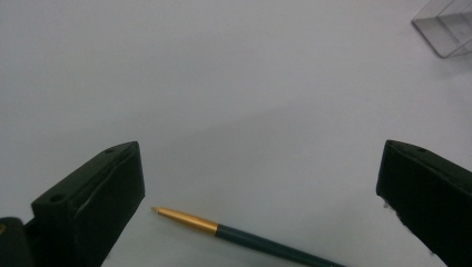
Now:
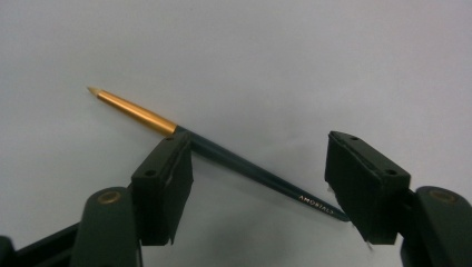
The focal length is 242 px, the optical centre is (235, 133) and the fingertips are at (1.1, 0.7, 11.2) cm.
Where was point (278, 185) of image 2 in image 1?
[310, 260]
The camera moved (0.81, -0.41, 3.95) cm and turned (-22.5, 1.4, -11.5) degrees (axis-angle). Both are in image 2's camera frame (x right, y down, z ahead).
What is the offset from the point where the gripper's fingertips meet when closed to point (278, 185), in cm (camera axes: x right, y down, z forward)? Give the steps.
Match in image 1: (310, 260)
Lens distortion: small, but there's too little parallax to triangulate reliably
Depth ≈ 12.2 cm
Right of the camera = (x - centre x) × depth / focal length = (278 - 235) × 12.2 / 242 = 2.2 cm
Down from the camera = (y - centre y) × depth / focal length = (185 - 133) × 12.2 / 242 = 2.6 cm
Offset = (right, down, depth) - fingertips = (2.2, 2.6, 12.2) - (1.1, 0.7, 11.2) = (1.1, 1.9, 1.0) cm
Is that point where the fingertips would close? no
